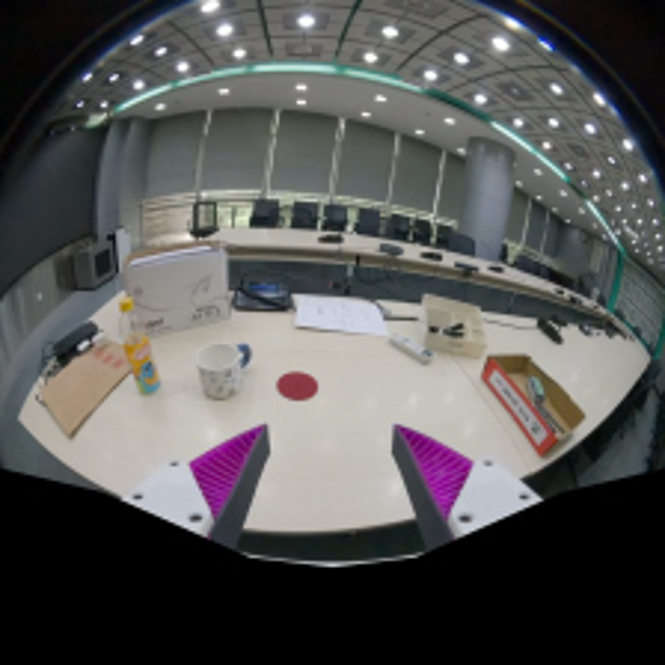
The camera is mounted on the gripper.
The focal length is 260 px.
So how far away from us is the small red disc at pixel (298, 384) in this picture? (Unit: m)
Approximately 0.562 m.

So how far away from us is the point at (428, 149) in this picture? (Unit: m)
Approximately 4.741 m.

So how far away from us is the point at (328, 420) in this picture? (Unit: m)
Approximately 0.481 m.

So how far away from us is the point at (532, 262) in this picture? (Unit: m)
Approximately 3.096 m.

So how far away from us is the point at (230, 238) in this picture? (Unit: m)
Approximately 1.997 m.

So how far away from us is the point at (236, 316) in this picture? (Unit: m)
Approximately 0.799 m.

